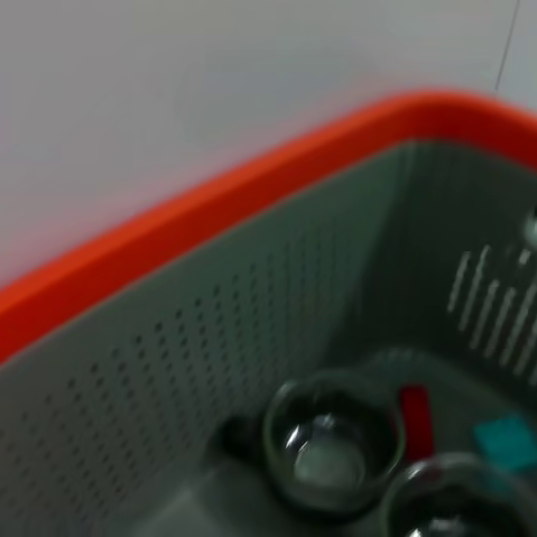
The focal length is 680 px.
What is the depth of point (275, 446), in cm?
37.0
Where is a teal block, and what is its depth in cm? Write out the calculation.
Location: (508, 441)
Opposite edges: (500, 418), (518, 471)
Size in pixels = √((518 − 500)² + (471 − 418)²) = 56 px
Physical size ≈ 3.3 cm
Distance = focal length × physical size / size in pixels = 680 × 3.3 / 56 = 40.1 cm
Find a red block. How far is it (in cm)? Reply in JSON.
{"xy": [416, 420], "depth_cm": 40.2}
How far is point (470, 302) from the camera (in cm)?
39.4
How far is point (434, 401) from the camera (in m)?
0.420
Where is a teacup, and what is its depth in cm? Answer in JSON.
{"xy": [327, 450], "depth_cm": 39.6}
